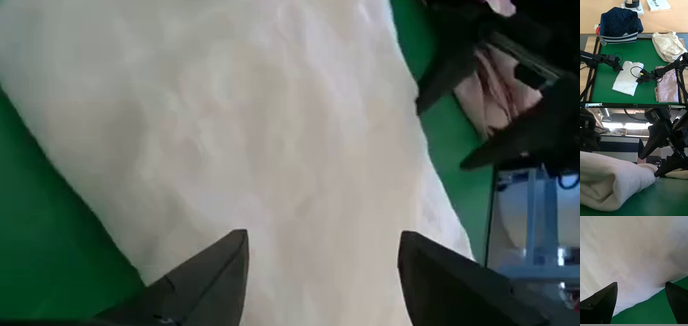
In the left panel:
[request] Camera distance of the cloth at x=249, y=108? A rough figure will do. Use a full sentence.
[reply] The cloth at x=249, y=108 has a depth from the camera of 18 cm.
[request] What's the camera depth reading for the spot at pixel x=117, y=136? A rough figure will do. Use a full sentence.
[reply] From where the picture was taken, the spot at pixel x=117, y=136 is about 13 cm away.
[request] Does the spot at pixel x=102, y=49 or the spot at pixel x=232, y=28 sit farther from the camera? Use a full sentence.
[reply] Checking the spot at pixel x=102, y=49 against the spot at pixel x=232, y=28, the farther from the camera turns out to be the spot at pixel x=232, y=28.
